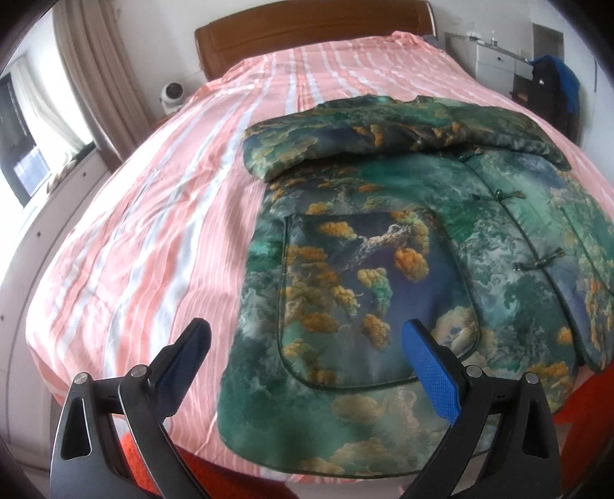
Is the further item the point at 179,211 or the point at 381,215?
the point at 179,211

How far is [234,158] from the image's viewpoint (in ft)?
1.232

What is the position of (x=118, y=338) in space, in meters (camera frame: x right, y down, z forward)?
(-0.214, 0.095, 0.198)

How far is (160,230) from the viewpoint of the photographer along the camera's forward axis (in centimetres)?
29.0

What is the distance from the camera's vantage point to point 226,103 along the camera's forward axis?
0.675 meters

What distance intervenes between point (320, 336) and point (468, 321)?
0.361 ft

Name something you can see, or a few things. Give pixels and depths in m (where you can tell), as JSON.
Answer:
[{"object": "small white fan", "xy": [172, 94], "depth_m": 1.291}, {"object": "jacket", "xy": [383, 268], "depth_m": 0.180}, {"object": "bed", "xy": [134, 245], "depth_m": 0.286}, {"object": "big patch pocket", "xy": [368, 295], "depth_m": 0.168}, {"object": "wooden headboard", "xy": [315, 30]}]

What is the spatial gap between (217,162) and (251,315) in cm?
31.6

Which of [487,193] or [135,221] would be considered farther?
[135,221]

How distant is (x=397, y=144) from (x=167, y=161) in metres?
0.454

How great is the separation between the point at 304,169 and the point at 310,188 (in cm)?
4.4

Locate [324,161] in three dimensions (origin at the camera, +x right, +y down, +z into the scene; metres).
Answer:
(0.026, -0.124, 0.293)

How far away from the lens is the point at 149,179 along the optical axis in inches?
15.50

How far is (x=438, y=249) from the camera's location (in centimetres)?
18.3

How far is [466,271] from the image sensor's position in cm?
16.4

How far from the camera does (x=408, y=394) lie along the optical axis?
121 millimetres

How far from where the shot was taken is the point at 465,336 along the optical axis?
132 millimetres

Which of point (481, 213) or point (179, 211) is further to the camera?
point (179, 211)
